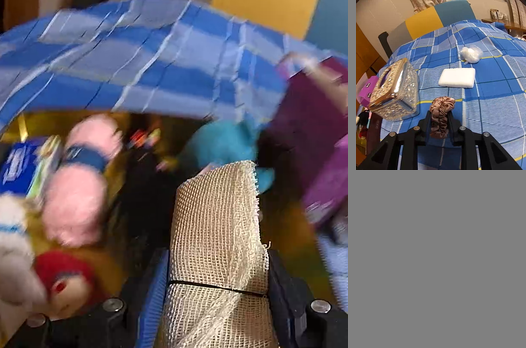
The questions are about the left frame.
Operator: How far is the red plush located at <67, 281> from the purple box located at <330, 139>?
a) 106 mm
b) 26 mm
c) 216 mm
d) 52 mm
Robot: c)
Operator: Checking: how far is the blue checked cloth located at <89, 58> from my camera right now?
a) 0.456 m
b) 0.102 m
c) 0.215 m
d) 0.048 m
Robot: a)
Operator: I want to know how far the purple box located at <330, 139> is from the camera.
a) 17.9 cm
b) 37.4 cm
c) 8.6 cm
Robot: a)
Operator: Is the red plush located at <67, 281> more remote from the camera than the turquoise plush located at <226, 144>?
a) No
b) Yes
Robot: a)
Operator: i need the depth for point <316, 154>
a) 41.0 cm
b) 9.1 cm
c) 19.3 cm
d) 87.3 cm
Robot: c)
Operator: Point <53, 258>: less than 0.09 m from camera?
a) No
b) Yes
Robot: a)
